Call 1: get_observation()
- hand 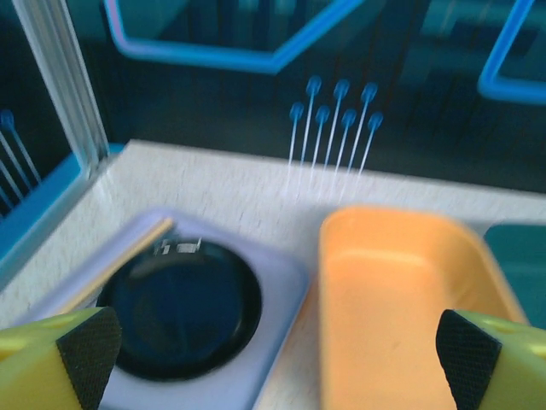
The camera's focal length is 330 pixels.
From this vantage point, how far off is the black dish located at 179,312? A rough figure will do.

30cm

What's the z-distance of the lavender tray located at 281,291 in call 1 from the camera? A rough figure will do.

34cm

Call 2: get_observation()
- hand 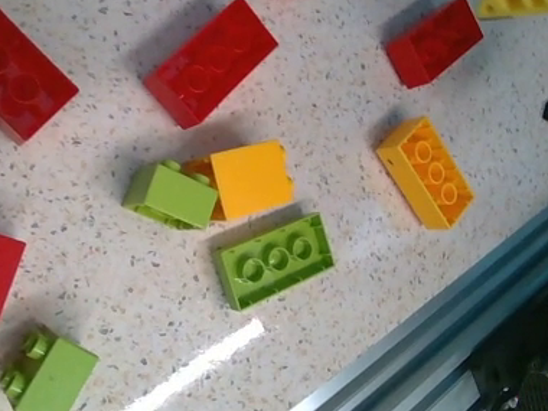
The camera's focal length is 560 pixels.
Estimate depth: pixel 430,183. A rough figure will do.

34cm

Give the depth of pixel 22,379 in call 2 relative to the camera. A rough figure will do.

21cm

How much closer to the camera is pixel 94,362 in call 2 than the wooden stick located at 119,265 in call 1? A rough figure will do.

11cm

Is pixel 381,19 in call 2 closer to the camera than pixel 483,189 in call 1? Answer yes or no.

yes

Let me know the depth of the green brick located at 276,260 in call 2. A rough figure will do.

30cm

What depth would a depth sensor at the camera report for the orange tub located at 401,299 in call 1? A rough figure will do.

34cm

